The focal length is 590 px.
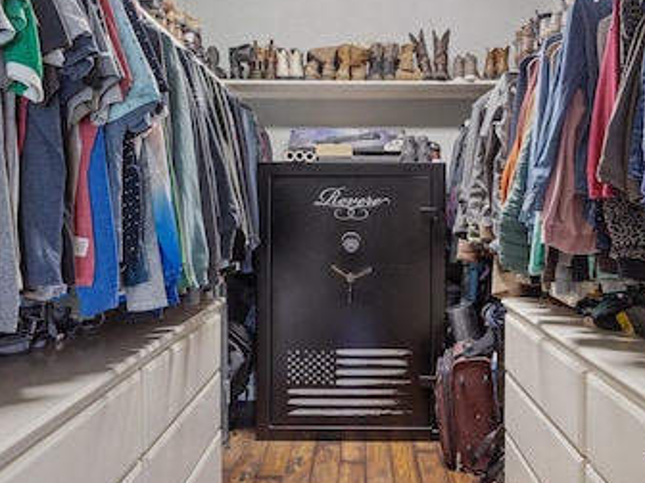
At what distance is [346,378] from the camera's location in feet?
9.76

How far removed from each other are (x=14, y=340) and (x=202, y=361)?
71 centimetres

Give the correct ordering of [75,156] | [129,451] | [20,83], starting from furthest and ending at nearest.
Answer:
[129,451]
[75,156]
[20,83]

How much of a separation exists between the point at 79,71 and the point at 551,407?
1.47 metres

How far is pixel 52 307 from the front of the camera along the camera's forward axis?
156 centimetres

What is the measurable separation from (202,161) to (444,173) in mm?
1505

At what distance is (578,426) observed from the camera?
1477 millimetres

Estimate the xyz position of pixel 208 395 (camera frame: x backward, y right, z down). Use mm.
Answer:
(-2143, -397, 538)

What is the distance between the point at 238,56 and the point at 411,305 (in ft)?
5.28

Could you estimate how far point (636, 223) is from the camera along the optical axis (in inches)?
51.7

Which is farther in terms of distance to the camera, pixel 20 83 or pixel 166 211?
pixel 166 211

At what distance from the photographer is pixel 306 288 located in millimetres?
2994

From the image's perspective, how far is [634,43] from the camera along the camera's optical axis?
1.22 m

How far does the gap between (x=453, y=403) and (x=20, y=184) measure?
6.83ft

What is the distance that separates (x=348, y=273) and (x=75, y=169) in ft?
6.41

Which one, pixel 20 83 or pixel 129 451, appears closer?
pixel 20 83

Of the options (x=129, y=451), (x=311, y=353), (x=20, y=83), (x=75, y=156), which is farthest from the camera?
(x=311, y=353)

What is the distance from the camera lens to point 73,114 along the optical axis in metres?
1.12

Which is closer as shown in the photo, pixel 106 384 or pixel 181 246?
pixel 106 384

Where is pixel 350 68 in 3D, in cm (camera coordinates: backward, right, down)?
(-317, 15, -94)

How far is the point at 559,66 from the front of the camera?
4.85ft

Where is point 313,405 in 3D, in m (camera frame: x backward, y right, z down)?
(-2.99, -0.04, 0.80)

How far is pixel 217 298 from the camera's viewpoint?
2479 mm
